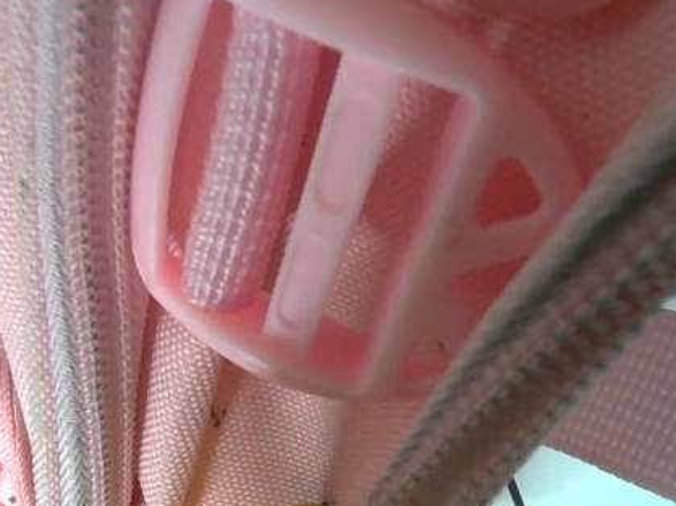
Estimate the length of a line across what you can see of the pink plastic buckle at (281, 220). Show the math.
True size ≈ 4.6 cm
Opposite edges: (203, 340), (422, 6)
Size in the image = √((422 − 203)² + (340 − 6)²) = 399 px
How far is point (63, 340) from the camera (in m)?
0.088
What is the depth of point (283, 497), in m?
0.095
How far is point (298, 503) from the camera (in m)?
0.095
